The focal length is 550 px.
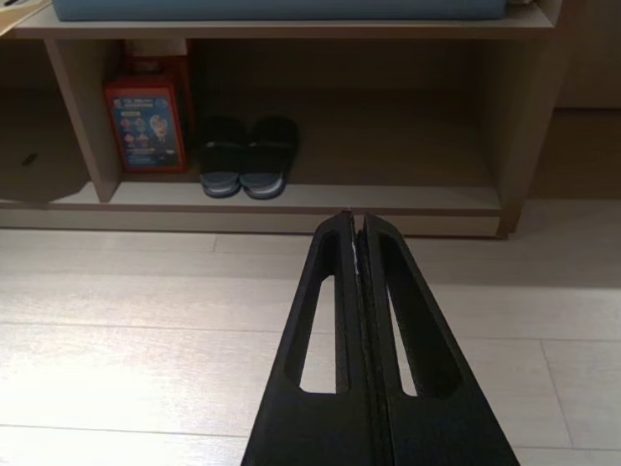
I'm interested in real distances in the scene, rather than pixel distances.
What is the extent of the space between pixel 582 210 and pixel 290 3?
29.55 inches

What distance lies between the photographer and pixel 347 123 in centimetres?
129.5

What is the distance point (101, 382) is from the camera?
0.860 m

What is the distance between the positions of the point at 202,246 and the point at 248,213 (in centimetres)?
11.7

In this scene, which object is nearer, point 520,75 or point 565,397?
point 565,397

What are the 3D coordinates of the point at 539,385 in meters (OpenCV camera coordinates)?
(0.361, 0.240, 0.849)

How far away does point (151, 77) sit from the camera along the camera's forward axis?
107.4 cm

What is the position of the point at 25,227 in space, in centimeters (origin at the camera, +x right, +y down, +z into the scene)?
(-59.6, -1.1, 113.5)

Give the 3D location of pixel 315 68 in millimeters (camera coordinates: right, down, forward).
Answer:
(13, -415, 1390)

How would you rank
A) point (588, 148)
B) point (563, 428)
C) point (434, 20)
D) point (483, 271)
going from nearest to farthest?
1. point (563, 428)
2. point (434, 20)
3. point (483, 271)
4. point (588, 148)

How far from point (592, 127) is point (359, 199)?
2.382 feet

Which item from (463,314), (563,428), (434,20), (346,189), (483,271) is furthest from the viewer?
(346,189)

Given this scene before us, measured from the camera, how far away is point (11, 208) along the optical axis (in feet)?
3.614

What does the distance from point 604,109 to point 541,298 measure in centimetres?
74.6

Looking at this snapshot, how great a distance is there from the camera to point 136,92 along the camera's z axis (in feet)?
3.445

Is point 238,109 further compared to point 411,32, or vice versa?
point 238,109

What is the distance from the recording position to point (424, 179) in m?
1.133

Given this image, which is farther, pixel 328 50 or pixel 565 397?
pixel 328 50

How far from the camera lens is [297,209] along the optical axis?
3.541 ft

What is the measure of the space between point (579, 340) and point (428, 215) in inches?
13.69

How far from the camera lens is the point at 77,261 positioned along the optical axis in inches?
42.07

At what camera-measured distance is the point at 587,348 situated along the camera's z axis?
35.42 inches

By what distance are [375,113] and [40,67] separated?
0.872 meters
